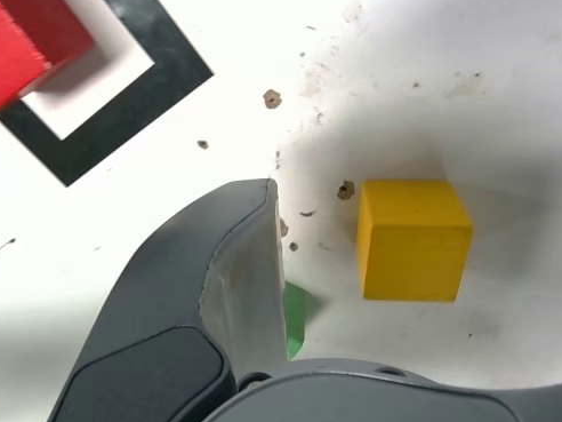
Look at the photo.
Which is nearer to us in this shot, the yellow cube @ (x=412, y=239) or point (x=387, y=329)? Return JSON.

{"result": "yellow cube @ (x=412, y=239)"}

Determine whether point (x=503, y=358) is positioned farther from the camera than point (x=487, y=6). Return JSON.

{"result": true}

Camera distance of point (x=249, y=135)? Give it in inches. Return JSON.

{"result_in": 8.0}

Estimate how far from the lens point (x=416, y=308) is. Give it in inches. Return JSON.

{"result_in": 9.8}

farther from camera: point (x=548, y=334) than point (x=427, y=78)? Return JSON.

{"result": true}

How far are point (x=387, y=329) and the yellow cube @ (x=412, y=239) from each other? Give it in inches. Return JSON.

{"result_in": 4.0}

